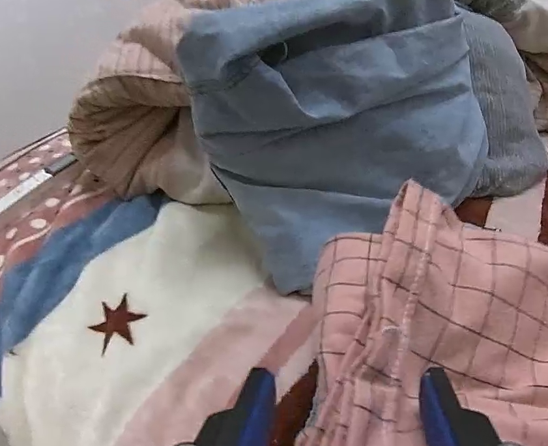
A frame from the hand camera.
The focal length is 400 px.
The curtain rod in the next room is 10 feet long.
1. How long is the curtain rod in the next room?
The curtain rod is 10 feet long.
2. nearer the camera? point (326, 306) or point (165, 248)
point (326, 306)
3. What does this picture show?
It shows a gripper in front of crumpled pink checked and blue fabric on a soft patterned cover.
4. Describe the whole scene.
Several pieces of fabric lie on a soft patterned cover, including a pink checked cloth in front and a blue cloth behind it. The cover has pale, pink and blue areas with a dark reddish-brown star on it. Two dark and blue gripper fingertips show at the bottom edge, and a plain pale wall is at the upper left.
5. does the blanket at (90, 370) sit closer to the lens than the point at (547, 356) does
Yes or no?
no
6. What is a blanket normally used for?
A blanket is normally used to keep a person warm, especially in bed.
7. Can you tell me which is farther away, point (412, 107) or point (272, 25)?
point (412, 107)
